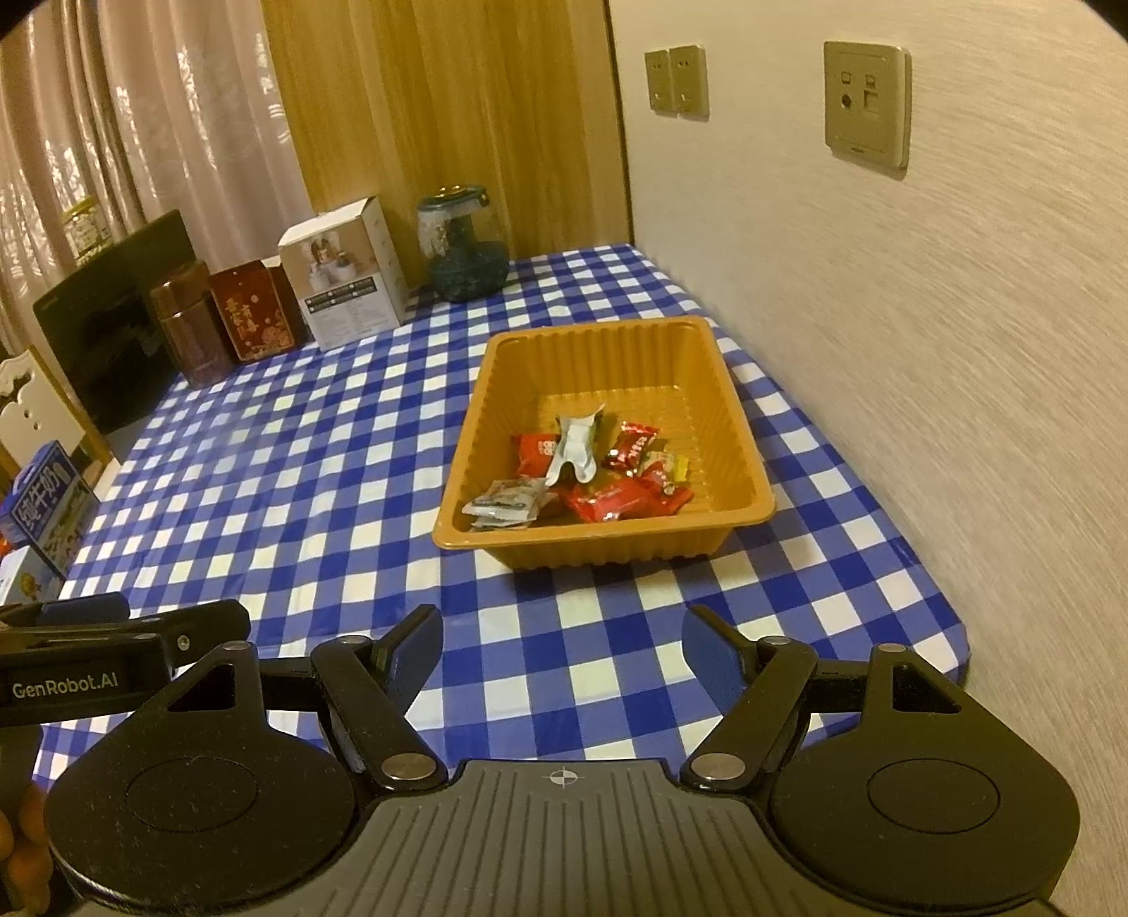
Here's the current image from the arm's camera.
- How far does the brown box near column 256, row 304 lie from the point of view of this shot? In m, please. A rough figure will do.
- ~0.67 m
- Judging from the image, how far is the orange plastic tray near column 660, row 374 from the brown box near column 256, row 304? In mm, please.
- ~603 mm
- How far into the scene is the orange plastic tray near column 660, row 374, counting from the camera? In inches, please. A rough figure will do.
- ~20 in
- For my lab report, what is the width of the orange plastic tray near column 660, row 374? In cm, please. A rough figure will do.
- ~21 cm
